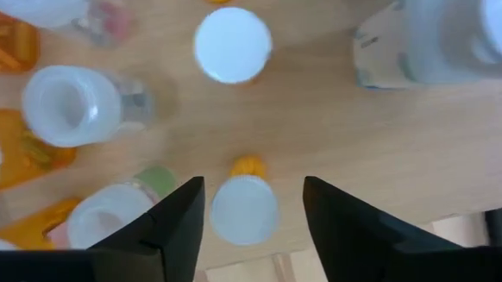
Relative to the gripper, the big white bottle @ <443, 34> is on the right.
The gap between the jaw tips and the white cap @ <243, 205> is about 1.4 centimetres.
